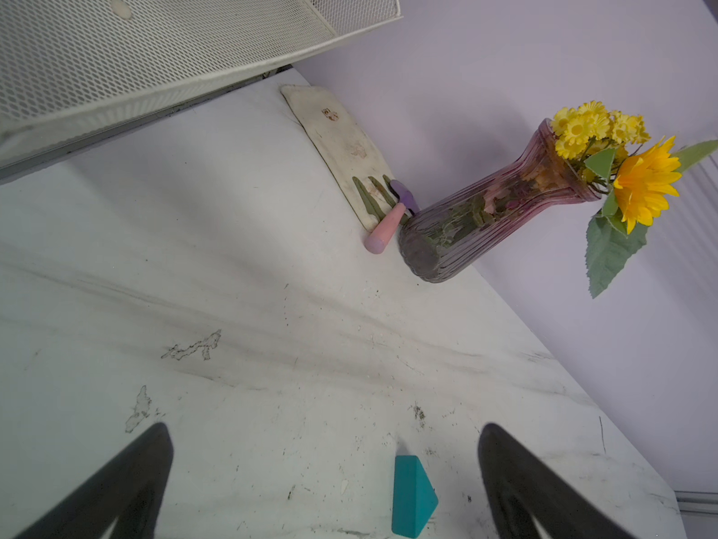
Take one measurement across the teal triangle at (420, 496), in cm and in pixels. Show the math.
Physical size ≈ 3.9 cm
Edges: (393, 495), (437, 498)
Size in the image = sqrt((437 - 393)^2 + (498 - 495)^2) = 44 px
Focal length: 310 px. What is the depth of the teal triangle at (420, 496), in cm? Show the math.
Distance from the camera = focal length * physical size / size in the image = 310 * 3.9 / 44 = 27.5 cm
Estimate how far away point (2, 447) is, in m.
0.17
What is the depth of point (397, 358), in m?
0.36
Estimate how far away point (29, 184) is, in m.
0.23
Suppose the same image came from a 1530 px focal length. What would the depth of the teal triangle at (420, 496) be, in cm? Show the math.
Distance from the camera = focal length * physical size / size in the image = 1530 * 3.9 / 44 = 135.6 cm
